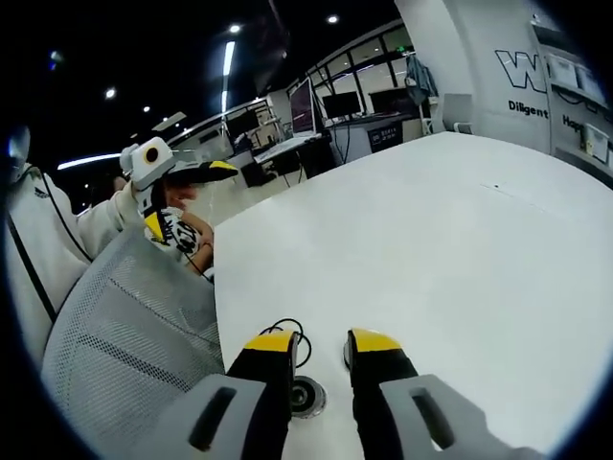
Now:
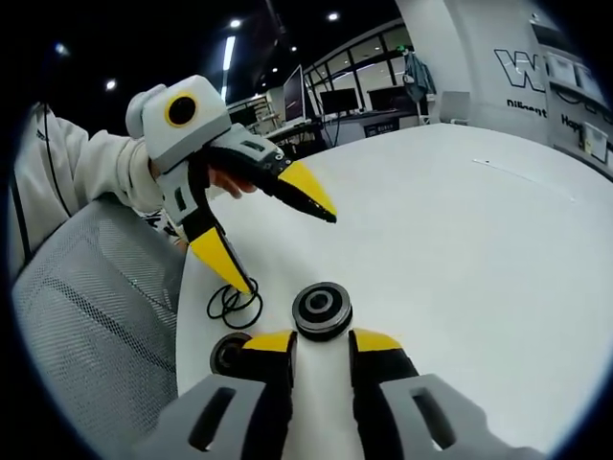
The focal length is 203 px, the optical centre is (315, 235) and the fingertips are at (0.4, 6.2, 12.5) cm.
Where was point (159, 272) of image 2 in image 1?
[191, 304]
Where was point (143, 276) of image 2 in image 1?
[177, 311]
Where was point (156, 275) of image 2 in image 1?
[189, 308]
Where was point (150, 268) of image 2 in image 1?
[182, 302]
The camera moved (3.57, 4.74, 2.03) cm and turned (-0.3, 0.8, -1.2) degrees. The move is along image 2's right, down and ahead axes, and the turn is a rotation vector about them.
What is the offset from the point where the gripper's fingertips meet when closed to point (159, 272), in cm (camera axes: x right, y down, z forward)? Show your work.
In image 1: (191, 304)
Lens distortion: too large to triangulate
Estimated depth ≈ 23.2 cm
Right of the camera ≈ -23.1 cm
Down from the camera ≈ 5.5 cm
From the fingertips = (right, down, depth) - fingertips = (-23.1, 5.5, 23.2) - (0.4, 6.2, 12.5) = (-23.5, -0.7, 10.7) cm
Between the fingers? no
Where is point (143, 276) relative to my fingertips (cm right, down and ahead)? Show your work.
In image 1: (177, 311)
Lens distortion: too large to triangulate
Estimated depth ≈ 19.7 cm
Right of the camera ≈ -23.3 cm
Down from the camera ≈ 5.5 cm
From the fingertips = (right, down, depth) - fingertips = (-23.3, 5.5, 19.7) - (0.4, 6.2, 12.5) = (-23.7, -0.7, 7.2) cm
Between the fingers? no
